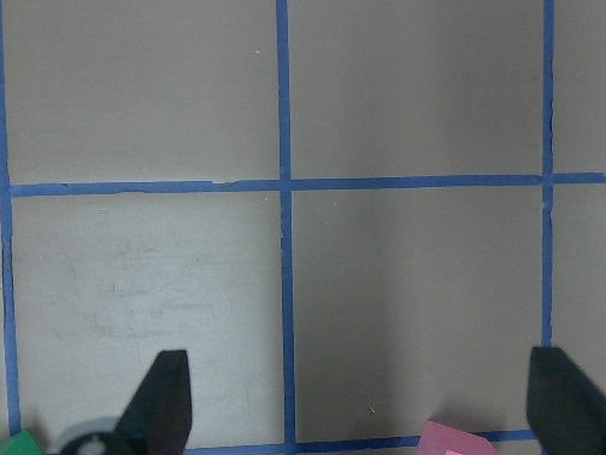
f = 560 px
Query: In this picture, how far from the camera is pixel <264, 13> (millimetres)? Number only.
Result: 483
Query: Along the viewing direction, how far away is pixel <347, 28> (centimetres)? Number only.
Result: 49
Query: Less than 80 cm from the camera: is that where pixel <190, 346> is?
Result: yes
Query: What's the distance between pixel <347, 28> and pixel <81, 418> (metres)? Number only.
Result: 0.41
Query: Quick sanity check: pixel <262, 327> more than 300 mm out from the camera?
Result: yes
